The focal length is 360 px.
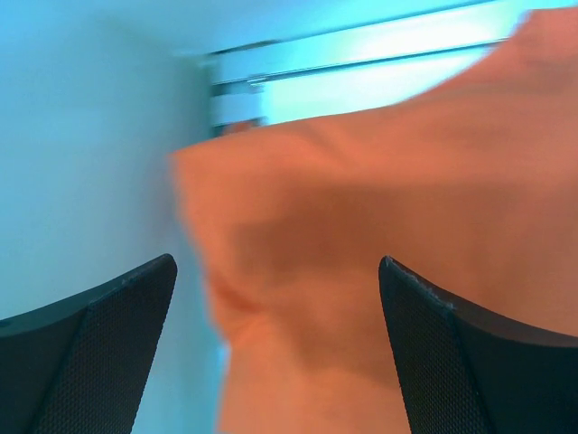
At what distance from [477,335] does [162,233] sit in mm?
197

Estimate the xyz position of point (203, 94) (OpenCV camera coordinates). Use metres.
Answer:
(-0.060, -0.089, 0.249)

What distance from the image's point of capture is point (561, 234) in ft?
0.530

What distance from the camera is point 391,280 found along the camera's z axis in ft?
0.418

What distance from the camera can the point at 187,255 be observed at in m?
0.249

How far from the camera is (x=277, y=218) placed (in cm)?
18.8

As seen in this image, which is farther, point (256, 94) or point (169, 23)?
point (256, 94)

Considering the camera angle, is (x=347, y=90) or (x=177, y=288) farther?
(x=177, y=288)

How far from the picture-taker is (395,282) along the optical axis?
4.87 inches

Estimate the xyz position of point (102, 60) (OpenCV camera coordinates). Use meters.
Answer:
(-0.097, -0.083, 0.182)

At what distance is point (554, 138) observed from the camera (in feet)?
0.526

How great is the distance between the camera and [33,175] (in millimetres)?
155

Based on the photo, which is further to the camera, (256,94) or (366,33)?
(256,94)

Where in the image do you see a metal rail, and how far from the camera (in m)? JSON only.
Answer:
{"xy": [361, 54], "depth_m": 0.200}

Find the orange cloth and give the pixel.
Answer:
(379,227)

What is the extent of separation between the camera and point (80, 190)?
17.5 centimetres

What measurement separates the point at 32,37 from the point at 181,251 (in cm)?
14.1

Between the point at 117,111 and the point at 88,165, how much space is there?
1.40 inches
